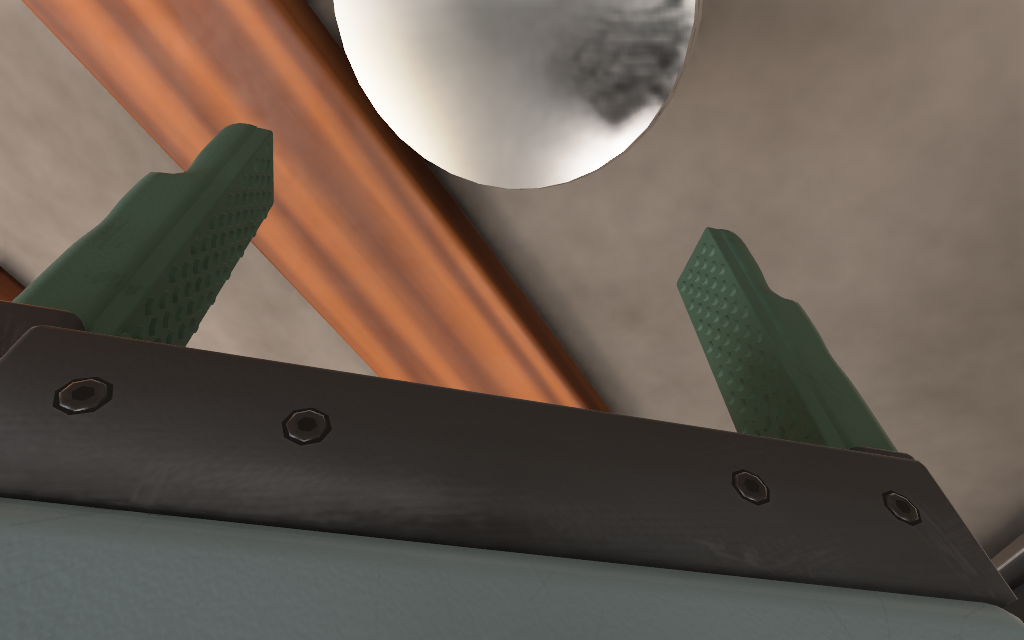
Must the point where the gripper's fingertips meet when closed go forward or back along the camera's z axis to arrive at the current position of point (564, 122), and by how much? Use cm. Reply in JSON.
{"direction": "forward", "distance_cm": 2.6}

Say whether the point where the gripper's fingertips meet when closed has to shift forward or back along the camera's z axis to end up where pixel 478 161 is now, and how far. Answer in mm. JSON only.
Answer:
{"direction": "forward", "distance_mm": 40}

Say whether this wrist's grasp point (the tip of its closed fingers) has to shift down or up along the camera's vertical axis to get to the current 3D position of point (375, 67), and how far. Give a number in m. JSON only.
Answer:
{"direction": "up", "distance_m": 0.051}

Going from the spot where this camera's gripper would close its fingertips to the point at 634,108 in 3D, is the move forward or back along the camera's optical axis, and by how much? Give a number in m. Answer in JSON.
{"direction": "forward", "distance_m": 0.019}

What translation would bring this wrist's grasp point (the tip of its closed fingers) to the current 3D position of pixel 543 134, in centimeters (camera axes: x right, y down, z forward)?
(1.4, -3.1, 3.0)

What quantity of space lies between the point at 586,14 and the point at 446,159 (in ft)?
0.206

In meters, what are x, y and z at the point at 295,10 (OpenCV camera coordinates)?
(-0.109, -0.156, 0.290)

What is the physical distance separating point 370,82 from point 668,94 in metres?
0.092

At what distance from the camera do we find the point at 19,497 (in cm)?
4.8

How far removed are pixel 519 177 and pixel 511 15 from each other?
0.158ft

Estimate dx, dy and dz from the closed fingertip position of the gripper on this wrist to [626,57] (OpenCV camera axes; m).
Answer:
(0.037, -0.046, 0.012)

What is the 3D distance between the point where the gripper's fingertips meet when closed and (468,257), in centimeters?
19.6

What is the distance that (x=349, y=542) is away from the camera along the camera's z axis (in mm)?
51

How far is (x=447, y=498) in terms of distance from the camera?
5.6cm

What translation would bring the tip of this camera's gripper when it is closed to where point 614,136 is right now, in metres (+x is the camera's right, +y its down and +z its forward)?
(0.036, -0.029, 0.026)

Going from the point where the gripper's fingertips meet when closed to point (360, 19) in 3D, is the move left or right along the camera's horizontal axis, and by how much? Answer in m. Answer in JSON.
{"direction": "left", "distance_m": 0.041}

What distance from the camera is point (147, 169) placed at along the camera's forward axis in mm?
395

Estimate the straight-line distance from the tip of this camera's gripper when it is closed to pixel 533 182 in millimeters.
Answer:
46

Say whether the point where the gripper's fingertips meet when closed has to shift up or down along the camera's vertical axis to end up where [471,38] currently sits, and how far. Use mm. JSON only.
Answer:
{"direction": "up", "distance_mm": 55}

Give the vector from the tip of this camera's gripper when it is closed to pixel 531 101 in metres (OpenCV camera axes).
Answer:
(0.010, -0.039, 0.025)
